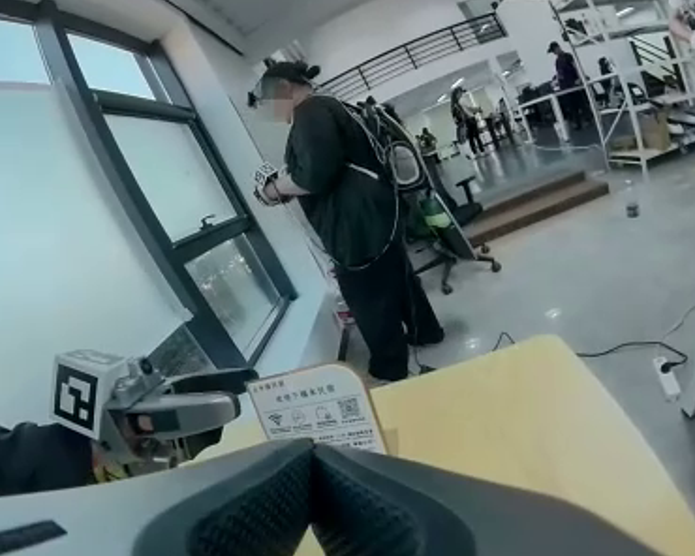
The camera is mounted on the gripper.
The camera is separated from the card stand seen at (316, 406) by 9 in.
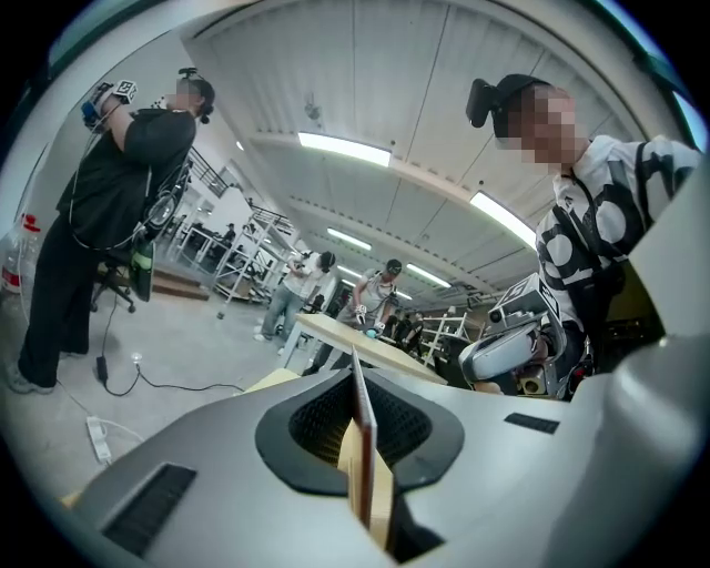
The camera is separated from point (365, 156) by 62 in.
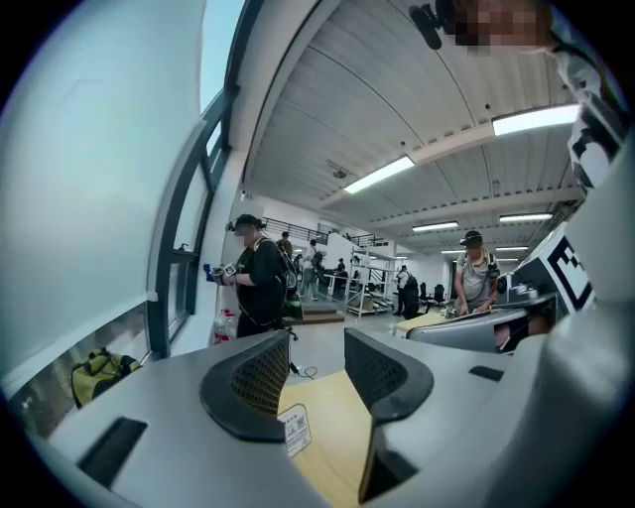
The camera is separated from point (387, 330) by 109 in.
